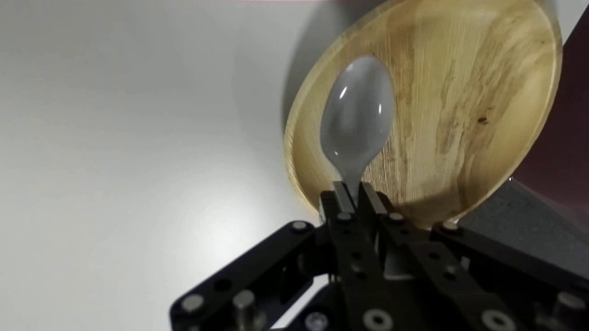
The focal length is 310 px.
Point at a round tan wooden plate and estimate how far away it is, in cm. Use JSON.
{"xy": [460, 91], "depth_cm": 29.0}
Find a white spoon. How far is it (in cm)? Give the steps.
Location: (357, 110)
Edge pixels: (335, 168), (382, 63)
Size in the image = √((382 − 335)² + (168 − 63)²) = 115 px
True size ≈ 5.9 cm
Depth = focal length × true size ÷ size in the image = 310 × 5.9 ÷ 115 = 15.9 cm
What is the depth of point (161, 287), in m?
0.365
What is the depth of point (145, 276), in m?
0.349
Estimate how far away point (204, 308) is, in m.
0.081
